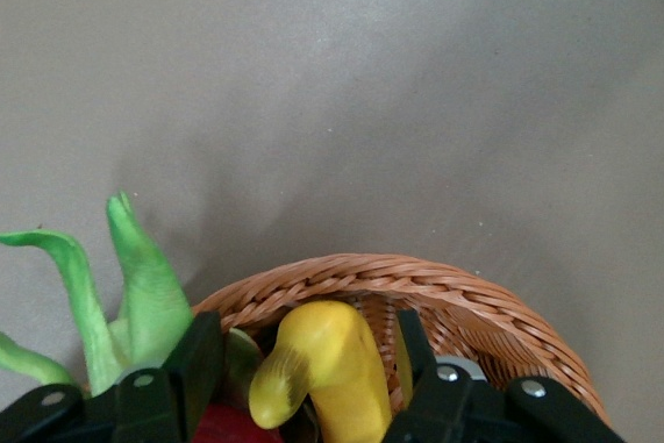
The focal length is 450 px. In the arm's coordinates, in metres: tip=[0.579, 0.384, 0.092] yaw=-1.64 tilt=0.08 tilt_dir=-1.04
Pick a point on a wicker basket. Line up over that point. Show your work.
Wicker basket: at (472, 320)
Going straight down, the gripper lands at: (307, 317)
Gap right in the picture ≈ 0.079 m
Gap up in the picture ≈ -0.020 m
Picture right, in the arm's axes = (cos(yaw), sin(yaw)) = (cos(-1.64), sin(-1.64)) = (-0.069, -0.998)
Picture up, in the arm's axes = (-sin(yaw), cos(yaw)) = (0.998, -0.069)
Move = gap right × picture right + gap up × picture up = 0.079 × (-0.069, -0.998) + (-0.020) × (0.998, -0.069) = (-0.025, -0.077) m
Goal = tip + move = (0.579, 0.384) + (-0.025, -0.077) = (0.554, 0.307) m
Length of the move = √((-0.025)² + (-0.077)²) = 0.081 m
Lined up before the move (within 0.02 m)? 0.081 ≥ 0.02, so no
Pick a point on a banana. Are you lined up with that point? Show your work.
Banana: at (326, 356)
Going straight down, the gripper lands at: (307, 317)
Gap right in the picture ≈ 0.006 m
Gap up in the picture ≈ -0.014 m
Picture right, in the arm's axes = (cos(yaw), sin(yaw)) = (cos(-1.64), sin(-1.64)) = (-0.069, -0.998)
Picture up, in the arm's axes = (-sin(yaw), cos(yaw)) = (0.998, -0.069)
Move = gap right × picture right + gap up × picture up = 0.006 × (-0.069, -0.998) + (-0.014) × (0.998, -0.069) = (-0.014, -0.005) m
Goal = tip + move = (0.579, 0.384) + (-0.014, -0.005) = (0.565, 0.379) m
Length of the move = √((-0.014)² + (-0.005)²) = 0.015 m
Lined up (within 0.02 m)? 0.015 < 0.02, so yes
